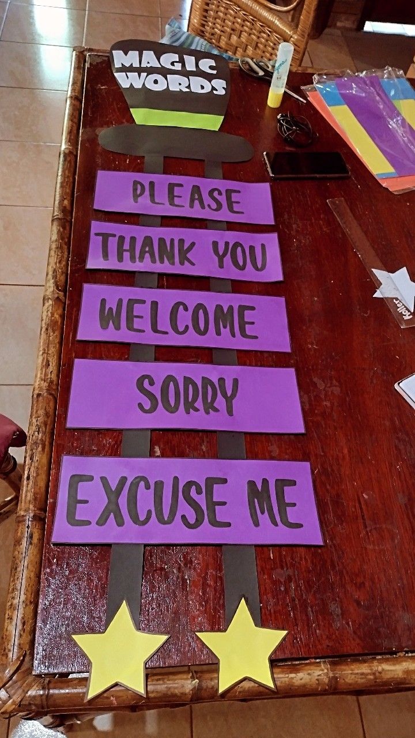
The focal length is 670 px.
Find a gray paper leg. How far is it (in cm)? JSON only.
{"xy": [131, 447], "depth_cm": 91.9}
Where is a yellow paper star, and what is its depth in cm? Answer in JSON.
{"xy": [119, 655], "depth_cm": 80.9}
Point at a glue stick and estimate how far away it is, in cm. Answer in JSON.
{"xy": [280, 74], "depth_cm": 126.6}
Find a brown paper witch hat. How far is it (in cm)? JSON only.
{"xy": [173, 102], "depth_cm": 127.4}
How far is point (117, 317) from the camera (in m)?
1.008
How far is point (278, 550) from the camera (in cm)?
88.5
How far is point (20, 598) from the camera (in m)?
0.825
